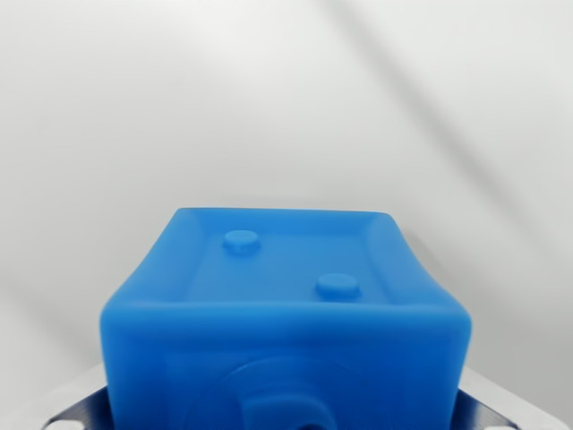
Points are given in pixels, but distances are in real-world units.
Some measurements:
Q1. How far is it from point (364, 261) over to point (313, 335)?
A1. about 0.026 m

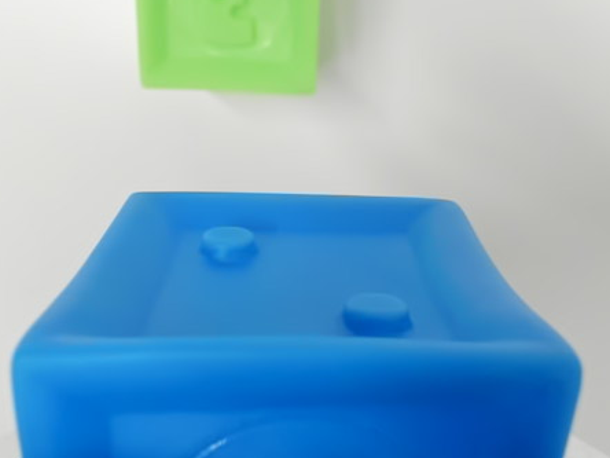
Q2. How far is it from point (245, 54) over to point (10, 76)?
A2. about 0.103 m

